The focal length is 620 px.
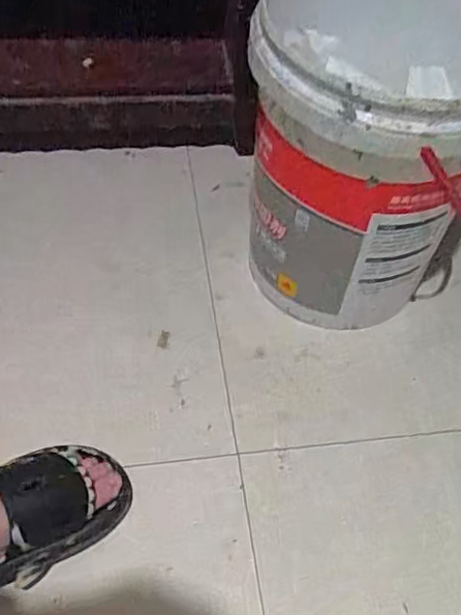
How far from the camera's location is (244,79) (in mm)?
1042

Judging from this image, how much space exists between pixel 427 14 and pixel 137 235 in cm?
49.7

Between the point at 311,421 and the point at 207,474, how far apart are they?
162mm

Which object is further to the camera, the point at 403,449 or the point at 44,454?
the point at 403,449

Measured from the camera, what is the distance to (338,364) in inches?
34.40

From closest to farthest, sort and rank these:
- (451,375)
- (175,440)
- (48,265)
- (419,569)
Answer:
1. (419,569)
2. (175,440)
3. (451,375)
4. (48,265)

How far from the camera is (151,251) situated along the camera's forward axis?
3.275ft

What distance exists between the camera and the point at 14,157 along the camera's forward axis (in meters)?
1.117

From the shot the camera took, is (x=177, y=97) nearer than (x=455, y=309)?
No

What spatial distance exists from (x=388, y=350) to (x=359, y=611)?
0.373 m

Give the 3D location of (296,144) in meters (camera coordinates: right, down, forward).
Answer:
(0.074, -0.176, 0.732)

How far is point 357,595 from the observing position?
0.681m

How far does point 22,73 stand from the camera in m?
1.048

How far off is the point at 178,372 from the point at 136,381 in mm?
59

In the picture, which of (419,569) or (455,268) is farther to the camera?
(455,268)

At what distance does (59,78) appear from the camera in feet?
3.508

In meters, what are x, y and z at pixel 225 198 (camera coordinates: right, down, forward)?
(-0.006, -0.181, 1.133)

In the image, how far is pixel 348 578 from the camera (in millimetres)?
695

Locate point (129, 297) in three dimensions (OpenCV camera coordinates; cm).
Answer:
(-15.2, -1.1, 96.7)

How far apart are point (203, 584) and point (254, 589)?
0.061m

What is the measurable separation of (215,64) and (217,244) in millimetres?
265

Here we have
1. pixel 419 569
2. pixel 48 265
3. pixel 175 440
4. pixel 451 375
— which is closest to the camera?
pixel 419 569

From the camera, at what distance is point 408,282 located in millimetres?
872
